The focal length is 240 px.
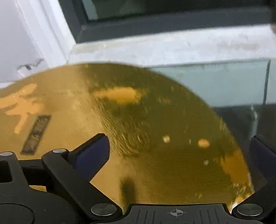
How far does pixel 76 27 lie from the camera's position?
532 mm

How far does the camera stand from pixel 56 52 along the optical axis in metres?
0.507

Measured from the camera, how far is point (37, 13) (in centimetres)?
43.5

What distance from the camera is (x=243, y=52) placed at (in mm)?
426

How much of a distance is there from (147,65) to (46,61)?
0.693 feet

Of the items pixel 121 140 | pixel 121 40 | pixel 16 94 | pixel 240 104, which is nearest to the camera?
pixel 121 140

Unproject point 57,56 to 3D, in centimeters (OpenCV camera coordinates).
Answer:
(-17.8, -11.7, 51.2)

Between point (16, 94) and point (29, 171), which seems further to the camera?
point (16, 94)

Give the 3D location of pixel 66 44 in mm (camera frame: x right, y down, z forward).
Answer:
(-167, -148, 537)

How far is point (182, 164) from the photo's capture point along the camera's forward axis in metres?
0.180

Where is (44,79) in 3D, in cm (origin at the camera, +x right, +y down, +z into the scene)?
(-10.1, -3.2, 25.2)

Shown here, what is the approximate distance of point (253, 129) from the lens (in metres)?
0.334

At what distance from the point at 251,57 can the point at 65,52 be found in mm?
396

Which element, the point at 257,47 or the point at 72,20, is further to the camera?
the point at 72,20

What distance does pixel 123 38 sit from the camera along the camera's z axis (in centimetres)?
52.8

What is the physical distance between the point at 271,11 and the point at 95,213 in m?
0.503

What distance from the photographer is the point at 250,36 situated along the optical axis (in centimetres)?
44.6

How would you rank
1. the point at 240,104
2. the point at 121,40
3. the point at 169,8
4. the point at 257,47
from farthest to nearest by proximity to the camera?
the point at 121,40
the point at 169,8
the point at 257,47
the point at 240,104

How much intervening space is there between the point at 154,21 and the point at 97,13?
0.129 m

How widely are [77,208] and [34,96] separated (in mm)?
211

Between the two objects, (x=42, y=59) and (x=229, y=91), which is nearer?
(x=229, y=91)

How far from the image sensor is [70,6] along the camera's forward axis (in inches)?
19.43

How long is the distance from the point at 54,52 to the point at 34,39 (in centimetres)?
6.2
